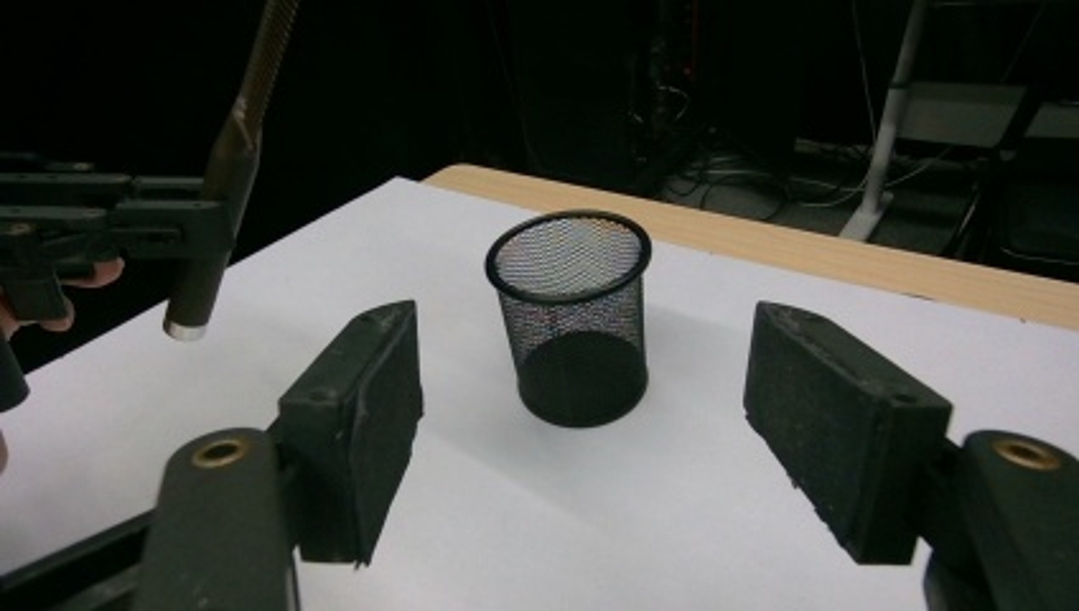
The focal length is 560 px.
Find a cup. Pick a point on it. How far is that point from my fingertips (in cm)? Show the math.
Where the fingertips would meet: at (582, 336), depth: about 11.2 cm
Cup: at (568, 260), depth: about 33.9 cm
Forward = object depth - fingertip depth = 33.9 - 11.2 = 22.7 cm
Right of the fingertips: about 1.0 cm
Down from the fingertips: about -3.3 cm
Straight-line distance = sqrt(forward^2 + right^2 + down^2) = sqrt(22.7^2 + 1.0^2 + (-3.3)^2) = 23.0 cm
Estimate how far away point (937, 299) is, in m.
0.402
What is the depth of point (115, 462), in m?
0.352
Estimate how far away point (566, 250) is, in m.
0.337
